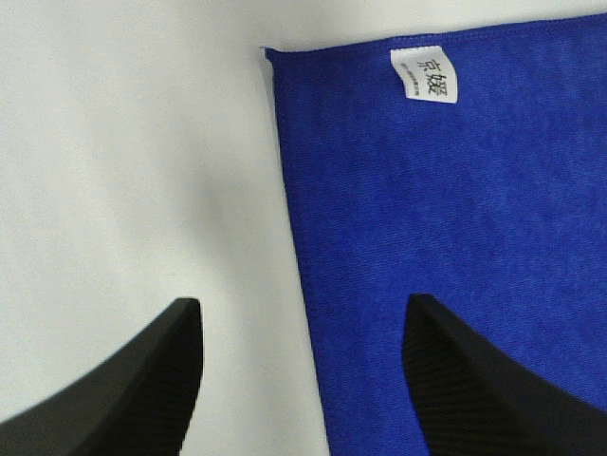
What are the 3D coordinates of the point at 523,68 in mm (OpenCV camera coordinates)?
(110, -69, 235)

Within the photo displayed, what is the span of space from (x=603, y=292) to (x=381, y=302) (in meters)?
0.120

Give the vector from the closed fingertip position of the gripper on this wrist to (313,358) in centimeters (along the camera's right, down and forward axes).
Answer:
(0.6, 4.6, 11.9)

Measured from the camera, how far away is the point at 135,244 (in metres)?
0.226

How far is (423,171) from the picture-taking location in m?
0.234

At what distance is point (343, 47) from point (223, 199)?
0.304ft

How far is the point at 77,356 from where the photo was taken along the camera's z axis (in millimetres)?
228

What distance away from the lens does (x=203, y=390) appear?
0.775 ft

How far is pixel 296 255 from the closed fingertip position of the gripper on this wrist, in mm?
113

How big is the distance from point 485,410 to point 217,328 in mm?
175

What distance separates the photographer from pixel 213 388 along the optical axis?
236 mm

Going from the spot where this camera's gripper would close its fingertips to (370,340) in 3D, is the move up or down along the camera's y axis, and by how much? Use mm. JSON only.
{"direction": "down", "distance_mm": 36}

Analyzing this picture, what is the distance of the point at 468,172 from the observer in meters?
0.236

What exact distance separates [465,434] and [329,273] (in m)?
0.151

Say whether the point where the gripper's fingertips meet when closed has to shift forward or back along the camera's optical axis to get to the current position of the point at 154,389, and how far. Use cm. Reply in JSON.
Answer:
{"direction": "back", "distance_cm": 3.6}

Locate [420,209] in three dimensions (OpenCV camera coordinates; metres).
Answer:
(0.060, 0.001, 0.236)

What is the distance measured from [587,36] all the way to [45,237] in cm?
28.3

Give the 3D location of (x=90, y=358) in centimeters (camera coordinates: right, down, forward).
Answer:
(-10.2, 7.3, 22.9)

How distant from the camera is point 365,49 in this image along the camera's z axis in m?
0.225

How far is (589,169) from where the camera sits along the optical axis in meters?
0.243

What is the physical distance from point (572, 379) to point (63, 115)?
0.952 ft

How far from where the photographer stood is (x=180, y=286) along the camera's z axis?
0.754 ft
